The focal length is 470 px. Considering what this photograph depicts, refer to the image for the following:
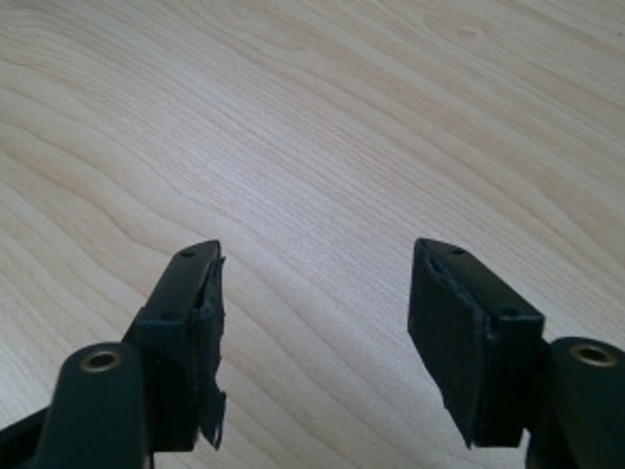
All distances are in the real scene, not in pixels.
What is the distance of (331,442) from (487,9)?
0.23 meters

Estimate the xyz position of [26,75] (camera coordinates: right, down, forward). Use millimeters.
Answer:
(-140, -78, 217)

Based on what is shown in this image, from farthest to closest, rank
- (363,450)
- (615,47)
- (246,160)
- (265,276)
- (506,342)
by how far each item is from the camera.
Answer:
(615,47) > (246,160) > (265,276) > (363,450) > (506,342)

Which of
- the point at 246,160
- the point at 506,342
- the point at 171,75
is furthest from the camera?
the point at 171,75

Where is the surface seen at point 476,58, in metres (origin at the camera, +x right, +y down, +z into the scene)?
(0.081, -0.087, 0.237)

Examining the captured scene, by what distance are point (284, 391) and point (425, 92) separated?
15.2 centimetres

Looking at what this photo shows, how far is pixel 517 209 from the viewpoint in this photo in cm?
19.6

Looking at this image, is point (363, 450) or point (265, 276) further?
point (265, 276)

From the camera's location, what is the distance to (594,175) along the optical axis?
20.7cm

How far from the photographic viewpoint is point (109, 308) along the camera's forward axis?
0.17 m

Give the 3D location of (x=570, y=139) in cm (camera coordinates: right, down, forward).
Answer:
(11.4, -4.2, 21.5)

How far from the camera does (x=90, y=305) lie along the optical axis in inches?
6.49

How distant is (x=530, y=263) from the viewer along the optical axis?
185mm

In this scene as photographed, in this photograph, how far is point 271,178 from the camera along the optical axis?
7.73 inches

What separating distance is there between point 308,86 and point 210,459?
16.5 centimetres

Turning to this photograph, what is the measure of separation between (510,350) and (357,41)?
203 mm

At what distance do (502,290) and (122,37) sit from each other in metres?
0.23

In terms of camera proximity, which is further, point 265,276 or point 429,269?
point 265,276

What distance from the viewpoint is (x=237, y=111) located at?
0.21 metres

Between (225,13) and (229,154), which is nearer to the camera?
(229,154)

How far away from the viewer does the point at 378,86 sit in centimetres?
22.5

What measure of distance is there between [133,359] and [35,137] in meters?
0.18

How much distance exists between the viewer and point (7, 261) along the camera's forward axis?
0.17m
